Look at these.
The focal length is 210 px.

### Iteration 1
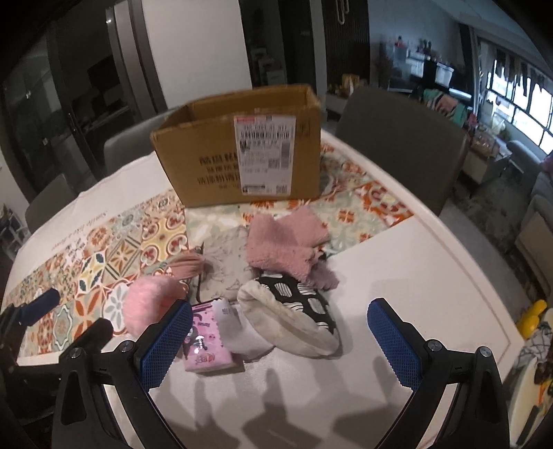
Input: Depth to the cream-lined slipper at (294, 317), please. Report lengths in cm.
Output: Approx. 15.5 centimeters.
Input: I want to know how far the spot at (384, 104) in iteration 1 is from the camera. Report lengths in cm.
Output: Approx. 37.7 centimeters.
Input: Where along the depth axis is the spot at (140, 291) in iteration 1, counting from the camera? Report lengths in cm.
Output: Approx. 17.6 centimeters.

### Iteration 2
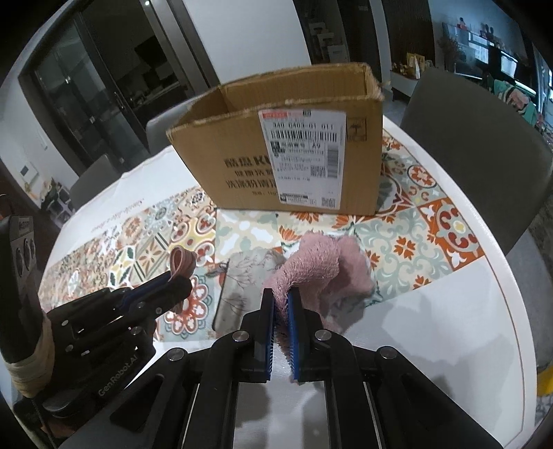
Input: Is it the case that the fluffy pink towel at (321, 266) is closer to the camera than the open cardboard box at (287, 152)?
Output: Yes.
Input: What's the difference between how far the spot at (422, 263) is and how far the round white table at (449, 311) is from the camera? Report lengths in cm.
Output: Approx. 3.7 centimeters.
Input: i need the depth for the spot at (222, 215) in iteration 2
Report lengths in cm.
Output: Approx. 31.0 centimeters.

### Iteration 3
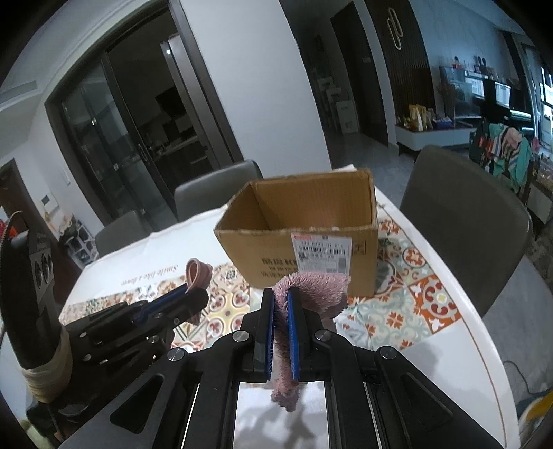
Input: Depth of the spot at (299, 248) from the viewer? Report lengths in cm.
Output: Approx. 26.8 centimeters.
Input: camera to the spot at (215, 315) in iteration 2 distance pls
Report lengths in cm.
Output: Approx. 21.5 centimeters.
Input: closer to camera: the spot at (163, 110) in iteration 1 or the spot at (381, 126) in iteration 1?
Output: The spot at (381, 126) in iteration 1.
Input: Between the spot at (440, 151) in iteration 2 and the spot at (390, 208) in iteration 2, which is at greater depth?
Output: The spot at (440, 151) in iteration 2.
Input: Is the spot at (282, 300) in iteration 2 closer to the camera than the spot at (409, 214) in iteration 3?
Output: Yes.
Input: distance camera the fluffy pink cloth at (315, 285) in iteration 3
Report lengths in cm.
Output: Approx. 13.2 centimeters.
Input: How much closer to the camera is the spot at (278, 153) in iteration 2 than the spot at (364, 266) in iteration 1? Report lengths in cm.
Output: 4.8 centimeters.
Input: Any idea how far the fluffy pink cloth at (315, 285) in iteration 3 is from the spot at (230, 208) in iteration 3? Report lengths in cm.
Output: Approx. 25.1 centimeters.
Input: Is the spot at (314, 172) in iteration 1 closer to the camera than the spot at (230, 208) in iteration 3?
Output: Yes.
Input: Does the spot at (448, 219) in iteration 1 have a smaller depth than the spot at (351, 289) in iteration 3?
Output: No.
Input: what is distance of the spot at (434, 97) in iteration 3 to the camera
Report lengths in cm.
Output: Approx. 162.3 centimeters.
